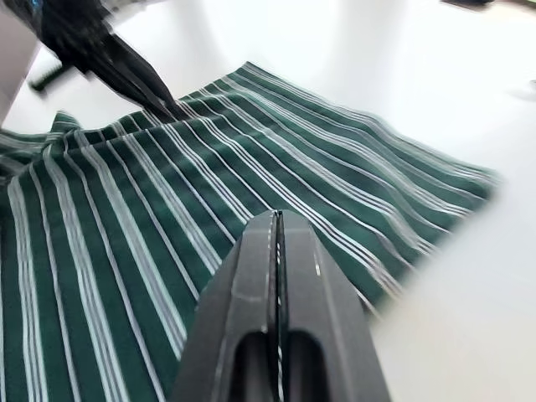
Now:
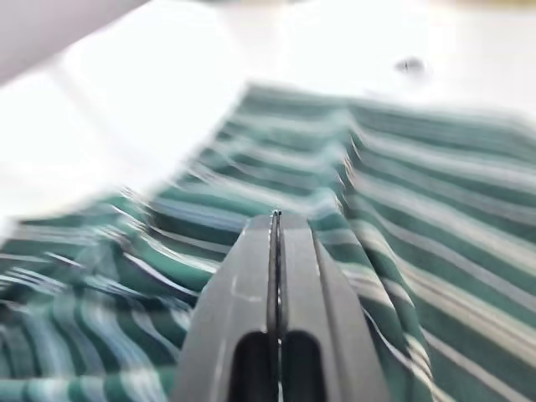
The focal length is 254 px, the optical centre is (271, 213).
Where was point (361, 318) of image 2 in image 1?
on the gripper
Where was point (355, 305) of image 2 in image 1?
on the gripper
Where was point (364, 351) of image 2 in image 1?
on the gripper
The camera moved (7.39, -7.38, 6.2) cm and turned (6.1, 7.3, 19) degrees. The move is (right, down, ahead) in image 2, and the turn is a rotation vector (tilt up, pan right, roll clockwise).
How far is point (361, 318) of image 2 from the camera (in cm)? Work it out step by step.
Match in image 1: it moves with the camera, so can't triangulate
Depth by eye ≈ 5.8 cm
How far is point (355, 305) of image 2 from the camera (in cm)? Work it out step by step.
Match in image 1: it moves with the camera, so can't triangulate
Depth by eye ≈ 6.0 cm
